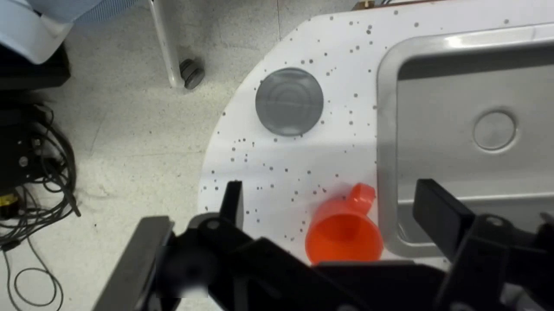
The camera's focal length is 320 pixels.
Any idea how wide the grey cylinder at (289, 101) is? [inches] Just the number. 2.1
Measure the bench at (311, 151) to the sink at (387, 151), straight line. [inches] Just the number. 2.4
